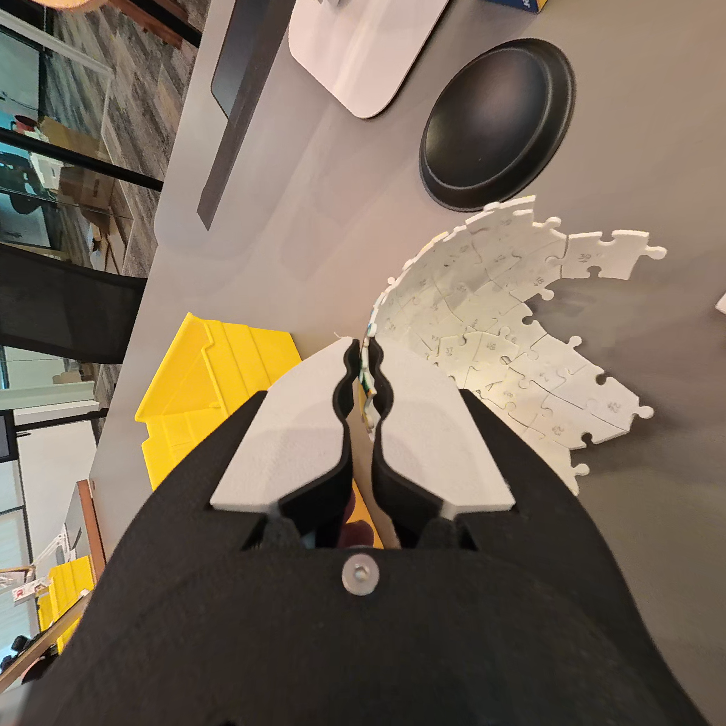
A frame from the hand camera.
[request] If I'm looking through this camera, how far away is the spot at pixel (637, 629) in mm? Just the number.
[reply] 47
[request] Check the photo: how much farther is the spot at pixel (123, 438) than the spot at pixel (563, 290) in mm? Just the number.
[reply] 667
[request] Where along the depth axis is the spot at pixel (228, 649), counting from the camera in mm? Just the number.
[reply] 41
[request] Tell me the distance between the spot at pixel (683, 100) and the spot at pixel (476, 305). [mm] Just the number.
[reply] 121
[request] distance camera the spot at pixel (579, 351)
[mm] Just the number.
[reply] 168
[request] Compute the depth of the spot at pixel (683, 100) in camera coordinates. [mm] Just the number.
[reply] 137
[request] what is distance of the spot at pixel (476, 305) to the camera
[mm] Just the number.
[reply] 179
